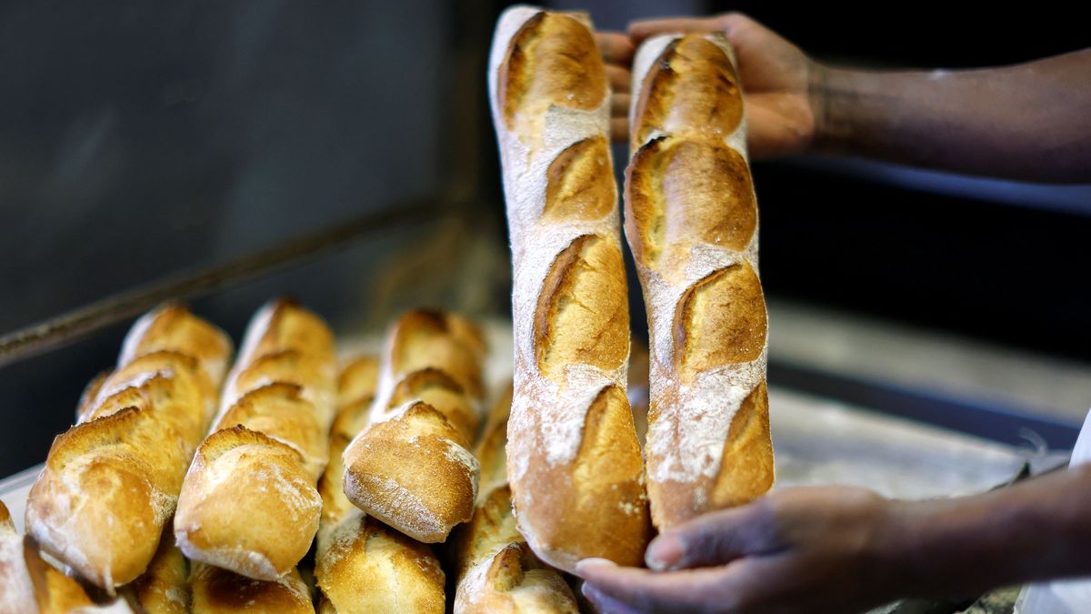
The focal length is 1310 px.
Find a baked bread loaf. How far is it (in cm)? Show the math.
Position in the image: (699, 278)
Edges: (682, 38), (708, 510)
Size in the image = √((708 − 682)² + (510 − 38)²) = 473 px
Real size ≈ 32.0 cm
Distance = focal length × real size ÷ size in the image = 1310 × 32.0 ÷ 473 = 88.6 cm
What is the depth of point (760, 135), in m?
1.079
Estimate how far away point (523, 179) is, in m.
0.946
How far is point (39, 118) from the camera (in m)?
1.075
